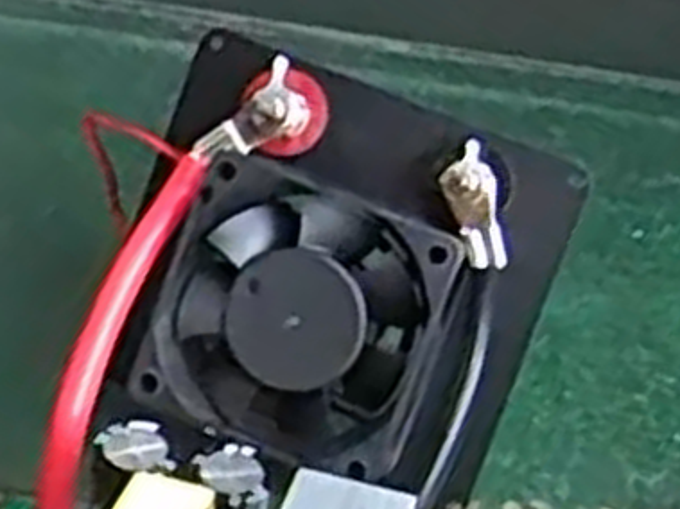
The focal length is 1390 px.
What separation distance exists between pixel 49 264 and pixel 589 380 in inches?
6.24

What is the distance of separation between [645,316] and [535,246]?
11.9 centimetres

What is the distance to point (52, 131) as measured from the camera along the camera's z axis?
0.479m

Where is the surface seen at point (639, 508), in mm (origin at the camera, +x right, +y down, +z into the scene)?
(76, 65, 348)

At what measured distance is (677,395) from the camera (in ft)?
1.272

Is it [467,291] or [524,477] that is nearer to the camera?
[467,291]

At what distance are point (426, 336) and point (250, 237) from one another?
1.90 inches

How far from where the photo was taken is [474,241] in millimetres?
309

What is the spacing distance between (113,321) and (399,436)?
2.73 inches

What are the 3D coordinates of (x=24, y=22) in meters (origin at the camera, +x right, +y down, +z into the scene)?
(-0.120, -0.089, 0.546)

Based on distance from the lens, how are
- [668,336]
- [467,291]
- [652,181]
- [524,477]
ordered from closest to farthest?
[467,291] < [524,477] < [668,336] < [652,181]

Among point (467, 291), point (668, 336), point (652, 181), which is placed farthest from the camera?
point (652, 181)

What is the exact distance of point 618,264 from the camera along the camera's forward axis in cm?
44.1

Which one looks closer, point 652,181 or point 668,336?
point 668,336

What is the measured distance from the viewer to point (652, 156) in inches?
19.78

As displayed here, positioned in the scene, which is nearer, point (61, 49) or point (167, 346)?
point (167, 346)

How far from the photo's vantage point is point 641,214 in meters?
0.468

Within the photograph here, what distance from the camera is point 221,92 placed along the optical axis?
327 mm

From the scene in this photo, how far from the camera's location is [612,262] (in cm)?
44.0

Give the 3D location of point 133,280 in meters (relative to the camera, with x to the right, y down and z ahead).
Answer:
(-0.046, 0.006, 0.320)

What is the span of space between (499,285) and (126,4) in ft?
0.981

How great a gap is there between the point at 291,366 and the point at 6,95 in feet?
0.781

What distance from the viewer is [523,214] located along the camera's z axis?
1.028 feet
